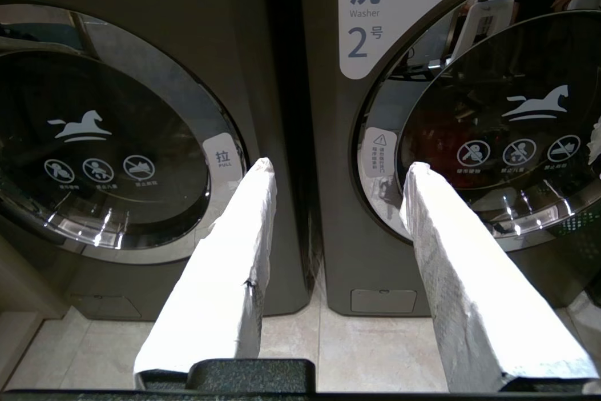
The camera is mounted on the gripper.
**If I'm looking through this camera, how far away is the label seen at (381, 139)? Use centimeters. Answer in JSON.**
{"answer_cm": 62.6}

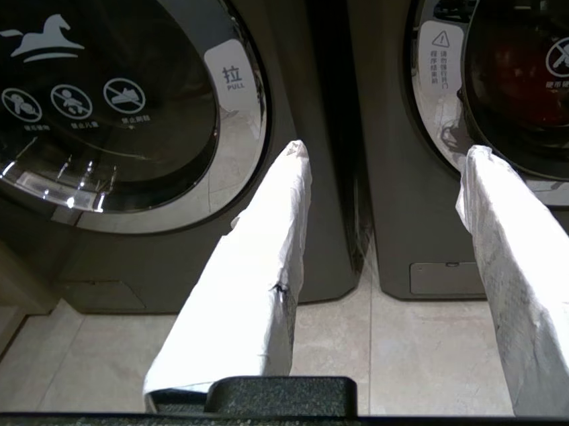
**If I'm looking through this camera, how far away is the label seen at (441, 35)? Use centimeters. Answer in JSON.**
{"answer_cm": 54.3}

